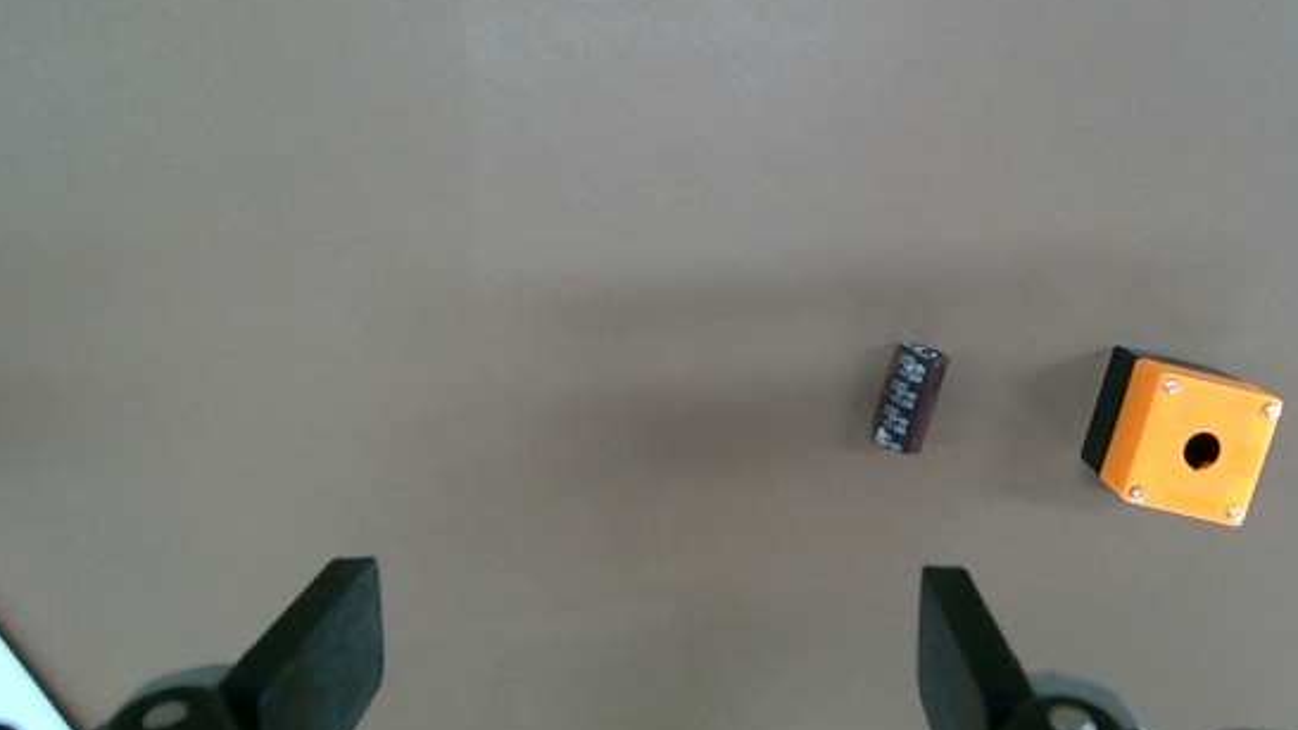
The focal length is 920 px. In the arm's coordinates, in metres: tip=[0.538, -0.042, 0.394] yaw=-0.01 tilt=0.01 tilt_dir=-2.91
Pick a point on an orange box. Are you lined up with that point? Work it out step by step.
Orange box: pixel (1180, 433)
Where the gripper would land: (701, 275)
Gap right in the picture ~ 0.264 m
Gap up in the picture ~ -0.082 m
Picture right, in the arm's axes = (cos(yaw), sin(yaw)) = (cos(-0.01), sin(-0.01)) = (1.000, -0.010)
Picture up, in the arm's axes = (-sin(yaw), cos(yaw)) = (0.010, 1.000)
Move = gap right * picture right + gap up * picture up = 0.264 * (1.000, -0.010) + (-0.082) * (0.010, 1.000) = (0.263, -0.085) m
Target = tip + move = (0.538, -0.042) + (0.263, -0.085) = (0.801, -0.127) m
Distance to move = sqrt(0.263**2 + (-0.085)**2) = 0.276 m
Lined up (within 0.02 m)? 0.276 >= 0.02, so no
